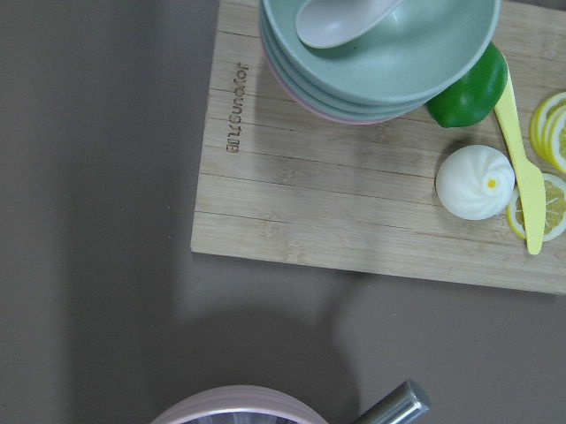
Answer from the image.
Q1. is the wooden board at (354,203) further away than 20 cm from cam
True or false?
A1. True.

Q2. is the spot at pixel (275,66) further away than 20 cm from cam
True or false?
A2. True.

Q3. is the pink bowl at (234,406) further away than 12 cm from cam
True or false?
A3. True.

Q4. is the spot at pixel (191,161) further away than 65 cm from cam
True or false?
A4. False.

